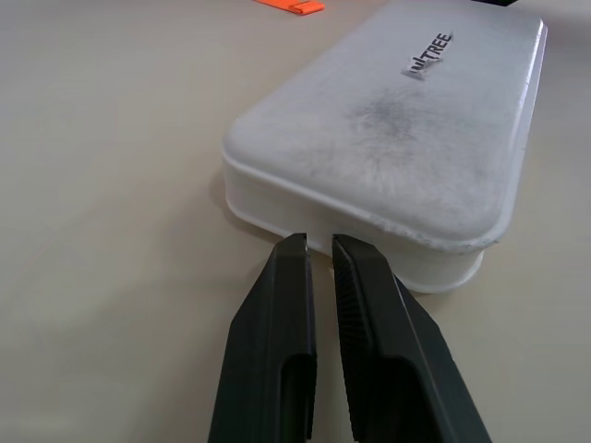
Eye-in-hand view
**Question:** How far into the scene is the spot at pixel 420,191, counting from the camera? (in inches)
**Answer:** approx. 3.6 inches

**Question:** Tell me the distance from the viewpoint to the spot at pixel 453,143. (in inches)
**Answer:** approx. 4.3 inches

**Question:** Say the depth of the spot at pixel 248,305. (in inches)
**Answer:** approx. 2.7 inches

